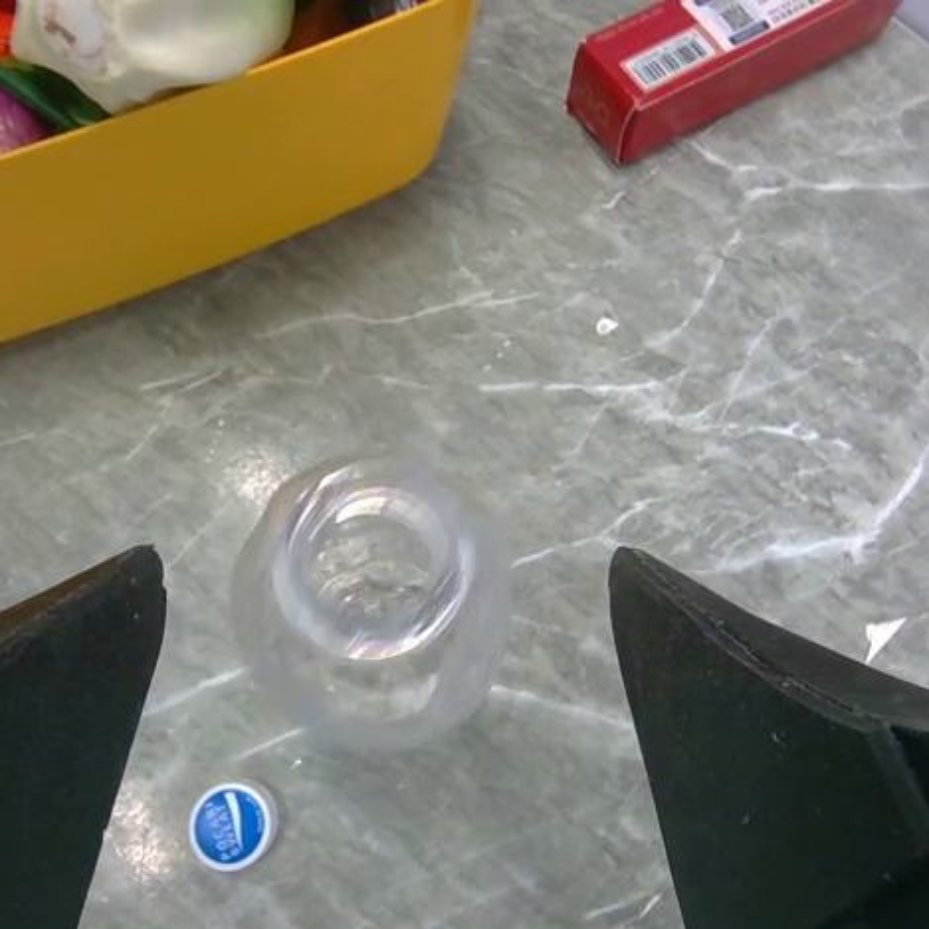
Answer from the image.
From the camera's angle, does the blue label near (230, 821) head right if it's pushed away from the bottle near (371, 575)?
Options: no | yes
no
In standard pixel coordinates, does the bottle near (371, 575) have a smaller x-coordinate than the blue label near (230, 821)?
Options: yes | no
no
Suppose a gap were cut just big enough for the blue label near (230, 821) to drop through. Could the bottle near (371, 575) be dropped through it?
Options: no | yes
no
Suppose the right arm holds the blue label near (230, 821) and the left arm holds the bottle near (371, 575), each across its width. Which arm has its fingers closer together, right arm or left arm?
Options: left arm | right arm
right arm
